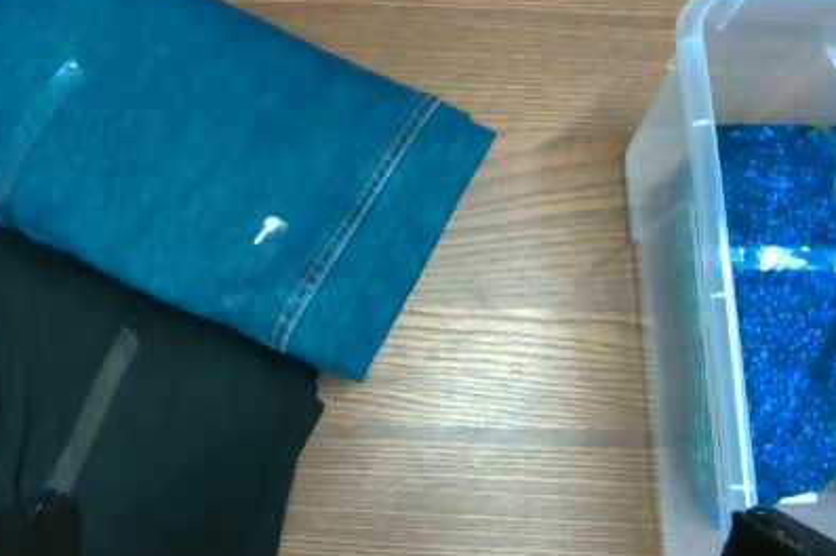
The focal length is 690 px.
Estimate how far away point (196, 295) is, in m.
0.38
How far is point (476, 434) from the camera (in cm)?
41.0
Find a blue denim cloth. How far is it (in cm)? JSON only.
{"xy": [245, 173], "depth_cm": 38.5}
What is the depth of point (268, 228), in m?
0.38
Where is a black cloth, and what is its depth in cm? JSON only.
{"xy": [11, 319], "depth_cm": 37.4}
